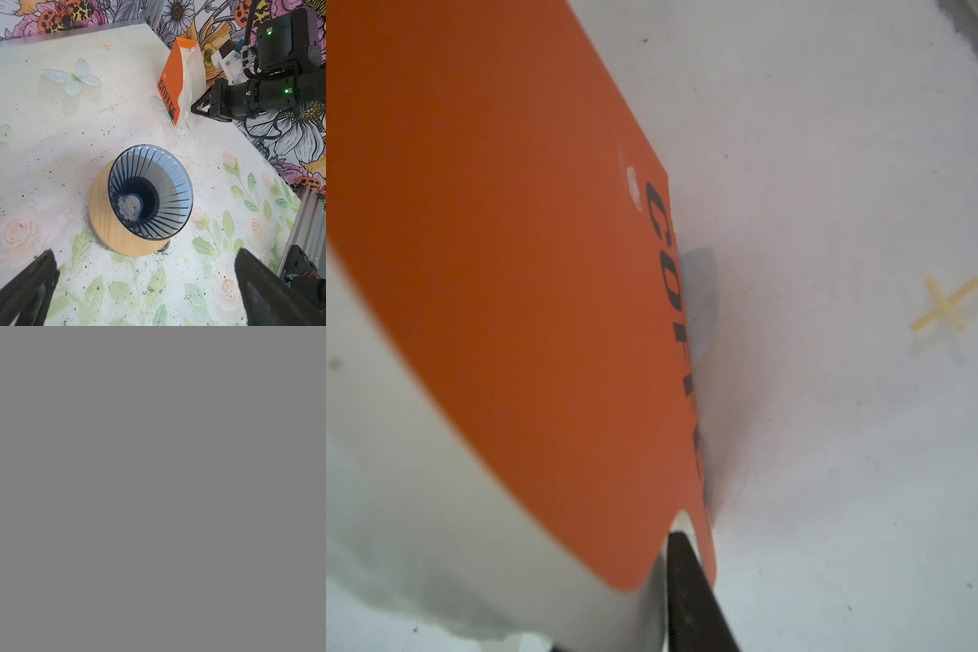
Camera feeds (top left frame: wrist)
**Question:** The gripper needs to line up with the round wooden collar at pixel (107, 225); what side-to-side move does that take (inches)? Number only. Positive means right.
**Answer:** -1.7

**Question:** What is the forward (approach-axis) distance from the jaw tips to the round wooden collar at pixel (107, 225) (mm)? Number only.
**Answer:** 94

